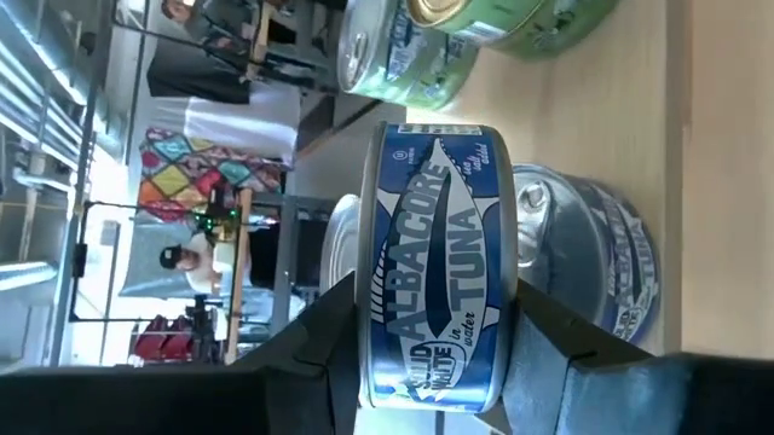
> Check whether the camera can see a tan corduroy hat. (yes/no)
no
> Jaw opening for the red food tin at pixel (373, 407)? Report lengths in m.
no red food tin visible
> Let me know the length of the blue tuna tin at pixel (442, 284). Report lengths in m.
0.066 m
